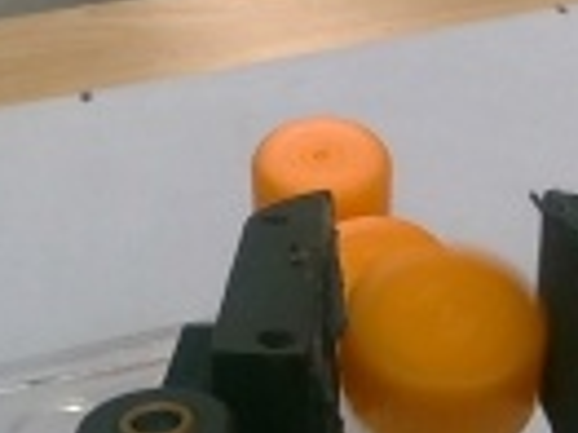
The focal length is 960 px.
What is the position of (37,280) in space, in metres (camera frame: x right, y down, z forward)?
(-0.076, 0.020, 0.295)

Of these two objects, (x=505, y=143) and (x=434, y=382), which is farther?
(x=505, y=143)

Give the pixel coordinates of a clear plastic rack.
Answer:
(68, 382)

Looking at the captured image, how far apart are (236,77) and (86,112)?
58 mm

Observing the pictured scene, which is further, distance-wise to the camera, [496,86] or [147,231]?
[496,86]

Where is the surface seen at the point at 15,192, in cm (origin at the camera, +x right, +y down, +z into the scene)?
(-9.1, -0.8, 32.7)

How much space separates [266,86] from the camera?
0.370 metres

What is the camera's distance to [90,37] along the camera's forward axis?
43.7 centimetres

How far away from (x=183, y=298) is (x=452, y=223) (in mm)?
90

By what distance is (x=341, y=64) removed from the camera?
0.378 meters

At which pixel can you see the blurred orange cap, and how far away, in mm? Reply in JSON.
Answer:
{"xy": [443, 351], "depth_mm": 94}

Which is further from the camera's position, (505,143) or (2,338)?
(505,143)

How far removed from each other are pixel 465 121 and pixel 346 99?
1.79 inches

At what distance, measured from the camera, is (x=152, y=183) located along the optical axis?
32.8 centimetres

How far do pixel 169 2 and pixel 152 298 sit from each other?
0.213m

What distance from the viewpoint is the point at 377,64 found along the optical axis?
377 mm

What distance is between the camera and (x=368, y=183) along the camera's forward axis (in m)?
0.130

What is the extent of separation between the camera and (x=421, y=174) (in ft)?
1.071

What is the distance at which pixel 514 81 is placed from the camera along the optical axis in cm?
36.6
